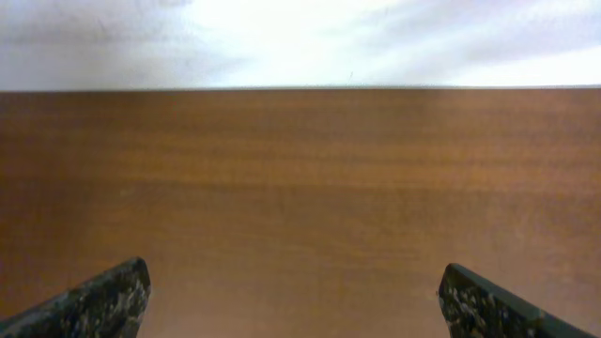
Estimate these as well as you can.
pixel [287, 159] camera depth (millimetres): 436
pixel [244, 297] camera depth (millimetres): 390
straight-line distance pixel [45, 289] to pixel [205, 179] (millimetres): 272
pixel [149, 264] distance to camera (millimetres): 418
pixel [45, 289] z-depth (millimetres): 428
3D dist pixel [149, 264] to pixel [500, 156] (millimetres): 494
